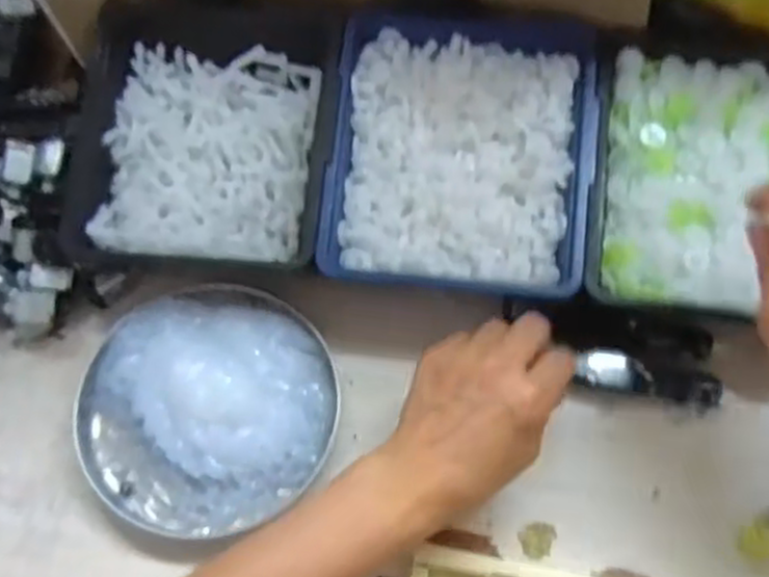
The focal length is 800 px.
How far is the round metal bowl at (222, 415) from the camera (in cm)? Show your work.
Opposite edges: (73, 412), (340, 412)
Physical size ≈ 15.0 cm
Apparent size = 340 - 73 = 267 px
Distance = focal length * physical size / apparent size = 800 * 15.0 / 267 = 44.9 cm
